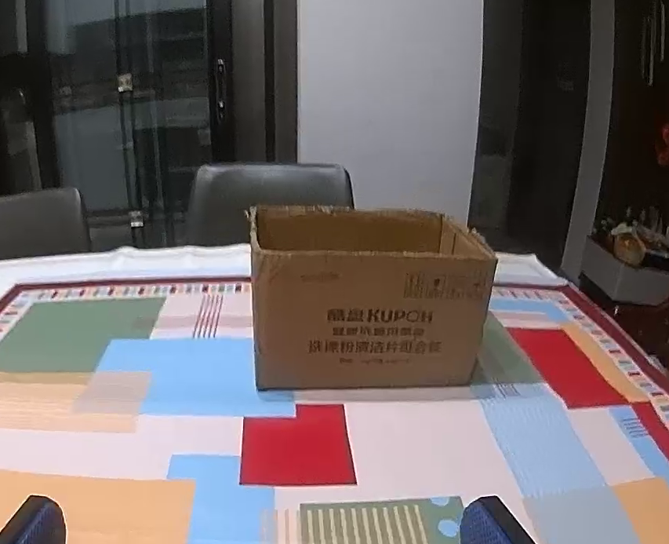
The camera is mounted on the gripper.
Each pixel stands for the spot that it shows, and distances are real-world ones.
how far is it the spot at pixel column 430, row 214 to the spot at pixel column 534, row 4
About 131.6 in.
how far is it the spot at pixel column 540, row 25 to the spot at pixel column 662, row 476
About 134.6 in.
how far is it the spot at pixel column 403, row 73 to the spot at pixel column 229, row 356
About 47.6 in.
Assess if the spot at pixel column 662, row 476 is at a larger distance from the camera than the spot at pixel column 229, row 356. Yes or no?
No.
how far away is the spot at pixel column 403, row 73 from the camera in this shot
About 56.2 in.
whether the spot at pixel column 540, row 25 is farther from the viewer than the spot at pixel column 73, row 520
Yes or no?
Yes.
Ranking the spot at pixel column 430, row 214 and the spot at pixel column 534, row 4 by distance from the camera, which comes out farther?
The spot at pixel column 534, row 4.
